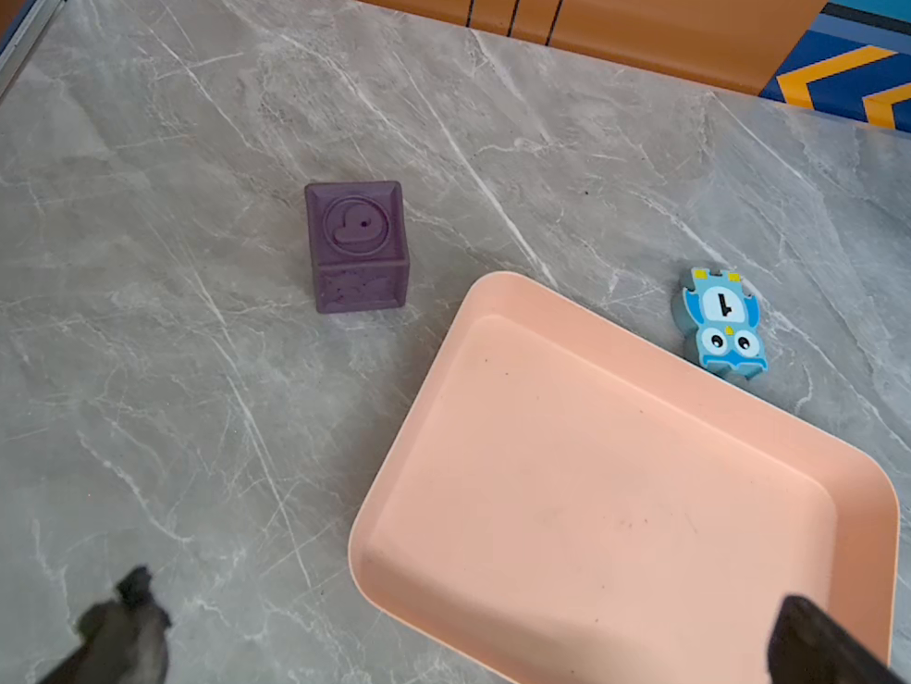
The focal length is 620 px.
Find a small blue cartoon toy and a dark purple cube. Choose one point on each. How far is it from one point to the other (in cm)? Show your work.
Small blue cartoon toy: at (718, 309), depth ≈ 41.1 cm
Dark purple cube: at (354, 217), depth ≈ 35.7 cm
Gap across the image ≈ 23.6 cm
Depth gap = 41.1 - 35.7 = 5.4 cm
Distance = √(gap across the image² + depth gap²) = √(23.6² + 5.4²) = 24.2 cm
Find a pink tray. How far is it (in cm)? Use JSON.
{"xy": [600, 514], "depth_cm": 35.6}
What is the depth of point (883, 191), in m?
0.514
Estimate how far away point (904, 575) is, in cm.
37.2
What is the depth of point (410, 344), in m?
0.383
